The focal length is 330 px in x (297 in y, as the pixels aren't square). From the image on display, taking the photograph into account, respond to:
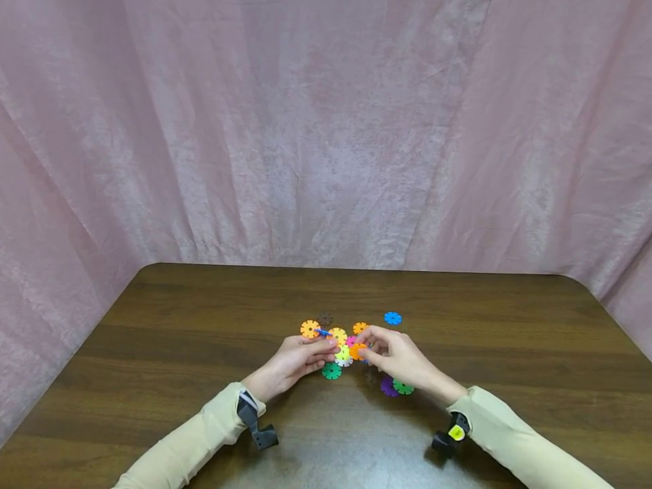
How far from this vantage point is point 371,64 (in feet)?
1.55

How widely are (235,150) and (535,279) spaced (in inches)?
27.82

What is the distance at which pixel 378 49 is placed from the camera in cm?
46.1

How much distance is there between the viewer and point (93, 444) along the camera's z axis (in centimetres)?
45.6

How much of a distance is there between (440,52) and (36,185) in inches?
25.42

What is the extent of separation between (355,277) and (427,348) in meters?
0.23

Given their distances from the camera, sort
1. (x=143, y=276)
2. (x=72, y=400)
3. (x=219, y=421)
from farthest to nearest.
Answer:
(x=143, y=276) > (x=72, y=400) > (x=219, y=421)

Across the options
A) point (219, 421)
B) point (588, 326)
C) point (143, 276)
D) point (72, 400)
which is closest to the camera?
point (219, 421)

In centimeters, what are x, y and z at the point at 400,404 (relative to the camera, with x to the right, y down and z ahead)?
(11.3, 27.3, 51.6)

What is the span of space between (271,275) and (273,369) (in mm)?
331

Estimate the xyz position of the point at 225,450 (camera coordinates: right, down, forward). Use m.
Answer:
(-0.140, 0.316, 0.447)

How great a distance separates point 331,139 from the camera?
0.56 metres

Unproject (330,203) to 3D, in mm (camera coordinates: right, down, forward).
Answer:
(7, -91, 651)

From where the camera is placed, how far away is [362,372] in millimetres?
557

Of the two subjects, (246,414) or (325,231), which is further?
(325,231)

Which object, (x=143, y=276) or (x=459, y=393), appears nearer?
(x=459, y=393)

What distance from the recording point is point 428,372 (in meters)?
0.45

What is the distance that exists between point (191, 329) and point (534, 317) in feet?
2.19

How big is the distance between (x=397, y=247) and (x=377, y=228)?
77 mm

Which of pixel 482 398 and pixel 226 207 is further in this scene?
pixel 226 207

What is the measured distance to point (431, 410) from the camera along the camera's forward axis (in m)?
0.51

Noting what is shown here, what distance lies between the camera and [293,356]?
48.1cm

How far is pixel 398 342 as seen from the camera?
481 millimetres
